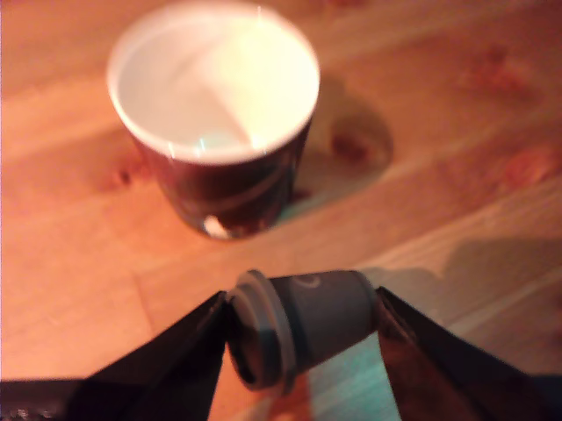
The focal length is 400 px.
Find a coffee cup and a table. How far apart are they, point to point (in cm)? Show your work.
Coffee cup: pixel (213, 113), depth ≈ 22.0 cm
Table: pixel (71, 263), depth ≈ 20.1 cm
Gap across the image ≈ 10.5 cm
Depth gap = 22.0 - 20.1 = 1.9 cm
Total distance = sqrt(gap across the image^2 + depth gap^2) = sqrt(10.5^2 + 1.9^2) = 10.7 cm
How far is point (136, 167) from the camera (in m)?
0.231
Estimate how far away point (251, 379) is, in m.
0.113
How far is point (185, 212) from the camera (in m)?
0.192
